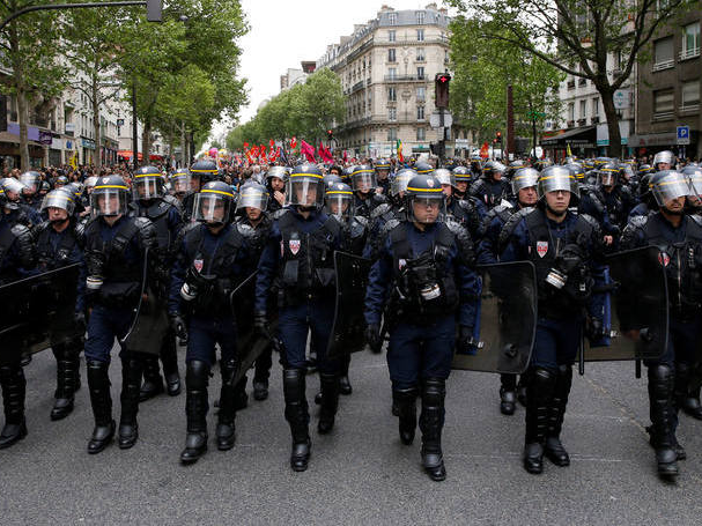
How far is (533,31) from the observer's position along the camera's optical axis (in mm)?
21065

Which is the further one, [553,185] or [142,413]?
[142,413]

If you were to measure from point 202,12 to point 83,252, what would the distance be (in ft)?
132

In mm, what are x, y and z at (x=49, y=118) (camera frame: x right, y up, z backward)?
(-18039, 8643, -41094)

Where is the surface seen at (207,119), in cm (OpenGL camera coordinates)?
(-1151, 1151, -5585)

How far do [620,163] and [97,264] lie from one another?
356 inches

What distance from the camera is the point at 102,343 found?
16.7 feet

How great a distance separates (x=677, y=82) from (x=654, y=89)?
1.83 metres

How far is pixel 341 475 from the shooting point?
462cm

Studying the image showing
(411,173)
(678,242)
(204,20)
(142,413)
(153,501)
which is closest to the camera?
(153,501)

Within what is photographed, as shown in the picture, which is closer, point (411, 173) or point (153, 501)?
point (153, 501)

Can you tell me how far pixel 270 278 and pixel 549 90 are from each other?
1900 inches

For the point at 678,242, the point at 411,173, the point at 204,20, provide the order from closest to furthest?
1. the point at 678,242
2. the point at 411,173
3. the point at 204,20

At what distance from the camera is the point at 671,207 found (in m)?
4.97

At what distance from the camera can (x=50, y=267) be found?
626 centimetres

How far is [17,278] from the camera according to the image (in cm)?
552

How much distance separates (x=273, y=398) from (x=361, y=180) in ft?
11.2

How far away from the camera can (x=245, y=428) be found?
556cm

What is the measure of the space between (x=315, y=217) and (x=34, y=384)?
3.58 metres

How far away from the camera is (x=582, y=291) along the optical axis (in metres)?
4.60

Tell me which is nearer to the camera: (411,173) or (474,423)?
(474,423)

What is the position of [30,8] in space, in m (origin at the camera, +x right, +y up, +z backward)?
(-6.29, 5.00, -13.48)

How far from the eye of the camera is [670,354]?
15.8ft
